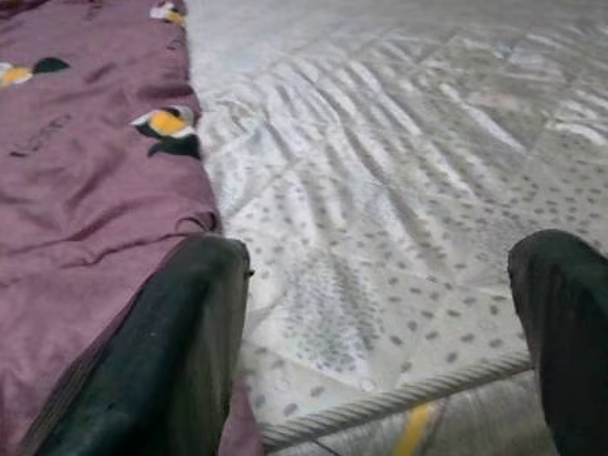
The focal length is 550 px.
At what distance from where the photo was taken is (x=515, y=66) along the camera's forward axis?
67.2cm

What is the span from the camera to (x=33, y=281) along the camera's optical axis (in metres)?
0.35

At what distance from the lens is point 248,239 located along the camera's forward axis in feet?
1.41

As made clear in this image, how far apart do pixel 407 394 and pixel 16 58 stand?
78.1 centimetres

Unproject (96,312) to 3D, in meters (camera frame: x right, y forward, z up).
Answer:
(-0.124, 0.341, -0.051)

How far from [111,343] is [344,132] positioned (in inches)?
20.39

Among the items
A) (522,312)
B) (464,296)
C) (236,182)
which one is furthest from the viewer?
(236,182)

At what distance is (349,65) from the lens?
732mm

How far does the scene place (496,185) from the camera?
45.7 centimetres

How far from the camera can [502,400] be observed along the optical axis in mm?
299

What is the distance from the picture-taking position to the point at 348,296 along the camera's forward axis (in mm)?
365

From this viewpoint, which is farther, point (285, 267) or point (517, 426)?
point (285, 267)

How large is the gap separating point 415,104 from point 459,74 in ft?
0.34

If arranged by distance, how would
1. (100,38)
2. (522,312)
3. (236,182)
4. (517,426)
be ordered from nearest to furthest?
(522,312) → (517,426) → (236,182) → (100,38)

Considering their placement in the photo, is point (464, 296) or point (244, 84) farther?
point (244, 84)

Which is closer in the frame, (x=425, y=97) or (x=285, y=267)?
(x=285, y=267)

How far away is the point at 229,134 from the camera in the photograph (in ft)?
1.96

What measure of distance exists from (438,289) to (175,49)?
602mm

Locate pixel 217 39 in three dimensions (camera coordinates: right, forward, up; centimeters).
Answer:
(-13.7, 88.8, 30.3)

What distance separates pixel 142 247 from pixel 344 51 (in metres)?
0.51

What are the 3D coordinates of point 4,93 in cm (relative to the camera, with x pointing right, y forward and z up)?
(-37.5, 71.4, 16.9)

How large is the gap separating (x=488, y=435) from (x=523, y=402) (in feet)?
0.09

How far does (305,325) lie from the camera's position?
0.35m
